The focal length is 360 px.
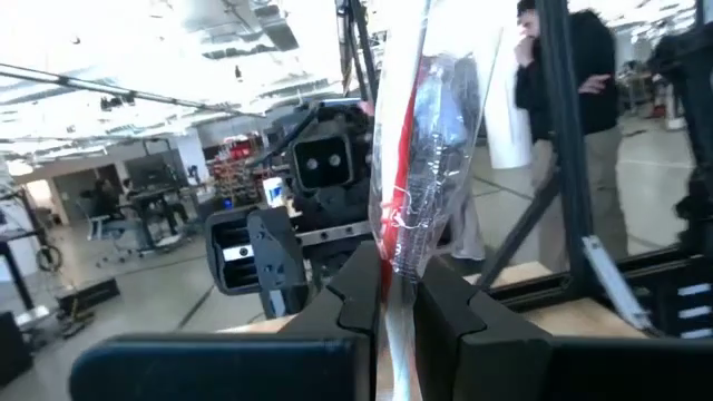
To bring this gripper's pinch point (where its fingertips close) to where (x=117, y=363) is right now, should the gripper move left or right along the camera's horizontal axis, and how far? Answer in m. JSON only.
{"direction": "left", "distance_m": 0.033}

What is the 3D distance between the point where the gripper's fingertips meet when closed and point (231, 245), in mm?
189

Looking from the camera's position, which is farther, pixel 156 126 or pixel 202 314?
pixel 156 126

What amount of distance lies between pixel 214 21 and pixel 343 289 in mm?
4438

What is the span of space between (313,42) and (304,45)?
0.374ft

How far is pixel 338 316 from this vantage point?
6.3 centimetres

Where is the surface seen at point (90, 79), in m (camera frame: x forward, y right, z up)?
(3.865, -2.908, 1.343)

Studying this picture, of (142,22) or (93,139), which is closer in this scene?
(142,22)

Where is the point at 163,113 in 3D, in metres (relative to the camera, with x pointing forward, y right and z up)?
(4.609, -2.519, 1.164)

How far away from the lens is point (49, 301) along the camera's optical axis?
3.565 meters

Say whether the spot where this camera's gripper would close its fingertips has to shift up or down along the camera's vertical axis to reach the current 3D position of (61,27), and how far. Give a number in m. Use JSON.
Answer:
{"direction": "up", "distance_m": 1.619}

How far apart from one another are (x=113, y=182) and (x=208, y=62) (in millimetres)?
2040

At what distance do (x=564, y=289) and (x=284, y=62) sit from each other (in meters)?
4.582

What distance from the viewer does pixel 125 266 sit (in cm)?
486.7

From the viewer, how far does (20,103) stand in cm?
390.2

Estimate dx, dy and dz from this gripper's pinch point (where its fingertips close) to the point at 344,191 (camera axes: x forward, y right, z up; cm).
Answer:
(18.6, -2.2, 2.9)

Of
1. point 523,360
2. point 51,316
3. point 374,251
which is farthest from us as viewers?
point 51,316

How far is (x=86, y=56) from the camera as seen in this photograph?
360.1cm

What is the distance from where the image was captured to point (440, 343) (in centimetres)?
6.6

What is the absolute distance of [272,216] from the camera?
0.888 feet

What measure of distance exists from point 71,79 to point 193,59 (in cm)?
122.6

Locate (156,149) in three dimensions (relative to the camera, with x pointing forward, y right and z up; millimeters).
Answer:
(4754, -2686, 713)

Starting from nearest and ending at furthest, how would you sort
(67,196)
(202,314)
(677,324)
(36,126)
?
(677,324)
(202,314)
(36,126)
(67,196)

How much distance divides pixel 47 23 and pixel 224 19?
1.514 metres

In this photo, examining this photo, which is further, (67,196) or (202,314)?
(67,196)

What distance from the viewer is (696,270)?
63.3cm

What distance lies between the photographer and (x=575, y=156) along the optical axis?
0.584 m
